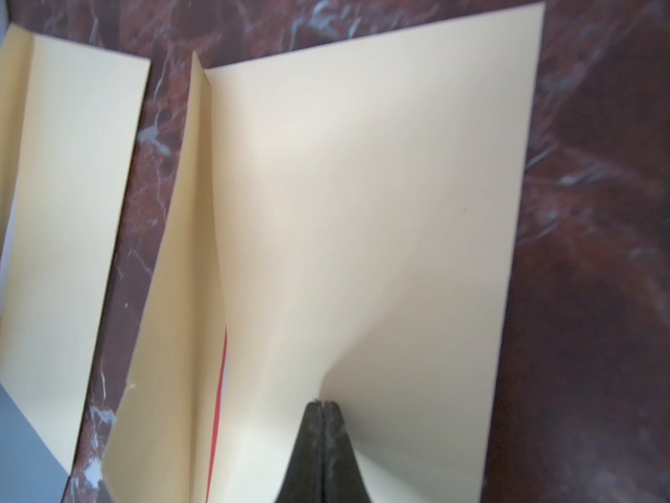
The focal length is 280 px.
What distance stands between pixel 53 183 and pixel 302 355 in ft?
0.575

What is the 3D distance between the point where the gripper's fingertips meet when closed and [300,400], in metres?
0.010

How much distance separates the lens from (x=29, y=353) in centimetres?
16.9

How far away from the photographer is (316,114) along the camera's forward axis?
95 mm

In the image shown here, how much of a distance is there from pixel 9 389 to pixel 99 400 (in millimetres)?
102

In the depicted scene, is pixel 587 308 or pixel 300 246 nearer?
pixel 587 308

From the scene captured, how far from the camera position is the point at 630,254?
0.229 ft

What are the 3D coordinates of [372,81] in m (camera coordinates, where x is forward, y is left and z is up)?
(0.089, -0.011, 0.049)

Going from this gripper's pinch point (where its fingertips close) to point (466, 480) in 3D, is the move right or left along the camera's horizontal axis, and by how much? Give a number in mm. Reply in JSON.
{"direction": "right", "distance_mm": 42}

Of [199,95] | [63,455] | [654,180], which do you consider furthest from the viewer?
[63,455]

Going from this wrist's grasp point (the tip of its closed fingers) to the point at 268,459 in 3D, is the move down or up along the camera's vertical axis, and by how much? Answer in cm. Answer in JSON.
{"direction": "down", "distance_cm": 2.2}

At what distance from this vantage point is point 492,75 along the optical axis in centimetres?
7.8

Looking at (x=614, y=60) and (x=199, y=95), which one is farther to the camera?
(x=199, y=95)

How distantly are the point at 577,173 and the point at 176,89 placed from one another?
0.146 meters

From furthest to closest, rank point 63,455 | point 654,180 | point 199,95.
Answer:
point 63,455 → point 199,95 → point 654,180

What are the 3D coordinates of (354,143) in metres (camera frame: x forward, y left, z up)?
(0.091, -0.006, 0.032)

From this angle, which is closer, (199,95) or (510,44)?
(510,44)

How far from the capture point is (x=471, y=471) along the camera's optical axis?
8.2 cm

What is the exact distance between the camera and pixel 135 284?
0.133 metres

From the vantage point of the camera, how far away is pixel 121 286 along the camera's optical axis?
0.137 metres

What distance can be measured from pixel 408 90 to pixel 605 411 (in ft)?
0.306

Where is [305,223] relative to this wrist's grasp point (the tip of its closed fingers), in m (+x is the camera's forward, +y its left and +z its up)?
(0.002, 0.006, 0.060)

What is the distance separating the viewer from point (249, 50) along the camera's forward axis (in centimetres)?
10.6

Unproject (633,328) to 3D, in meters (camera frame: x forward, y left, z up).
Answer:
(0.070, -0.070, -0.017)

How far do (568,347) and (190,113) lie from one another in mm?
140

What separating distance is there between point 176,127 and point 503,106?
123 mm

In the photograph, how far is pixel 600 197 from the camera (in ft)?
0.234
